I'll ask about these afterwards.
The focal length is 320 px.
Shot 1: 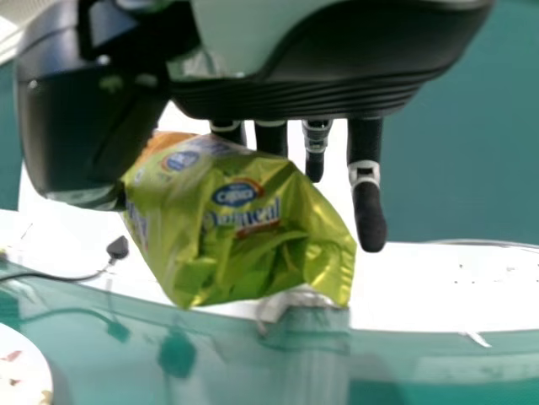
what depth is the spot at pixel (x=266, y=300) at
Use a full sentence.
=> The spot at pixel (x=266, y=300) appears at a camera distance of 14.5in.
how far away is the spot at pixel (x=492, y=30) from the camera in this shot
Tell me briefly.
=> The spot at pixel (x=492, y=30) sits 16.5in from the camera.
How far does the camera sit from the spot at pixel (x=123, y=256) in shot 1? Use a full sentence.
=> Along the camera's viewing axis, the spot at pixel (x=123, y=256) in shot 1 is 16.8in out.
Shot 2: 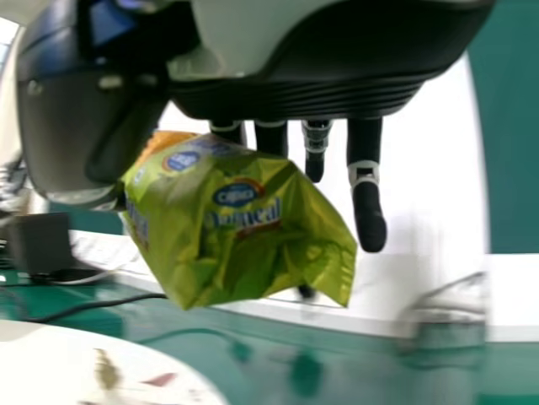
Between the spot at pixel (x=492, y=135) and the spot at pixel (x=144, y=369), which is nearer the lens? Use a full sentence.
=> Looking at the spot at pixel (x=144, y=369) and the spot at pixel (x=492, y=135), what sits nearer the lens is the spot at pixel (x=144, y=369).
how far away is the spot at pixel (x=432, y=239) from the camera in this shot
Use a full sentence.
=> Judging by eye, the spot at pixel (x=432, y=239) is 16.8in from the camera.
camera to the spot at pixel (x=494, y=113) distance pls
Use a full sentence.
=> Judging by eye, the spot at pixel (x=494, y=113) is 15.8in from the camera.
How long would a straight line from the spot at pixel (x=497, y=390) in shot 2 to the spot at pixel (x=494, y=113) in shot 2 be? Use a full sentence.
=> As the crow flies, the spot at pixel (x=497, y=390) in shot 2 to the spot at pixel (x=494, y=113) in shot 2 is 14.9in.
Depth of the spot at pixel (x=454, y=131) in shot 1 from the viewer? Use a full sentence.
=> From where the picture was taken, the spot at pixel (x=454, y=131) in shot 1 is about 16.8in away.
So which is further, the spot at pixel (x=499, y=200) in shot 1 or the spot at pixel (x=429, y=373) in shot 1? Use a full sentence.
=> Of the spot at pixel (x=499, y=200) in shot 1 and the spot at pixel (x=429, y=373) in shot 1, the more remote from the camera is the spot at pixel (x=499, y=200) in shot 1.
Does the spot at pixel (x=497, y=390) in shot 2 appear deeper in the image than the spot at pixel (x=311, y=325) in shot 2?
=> No.
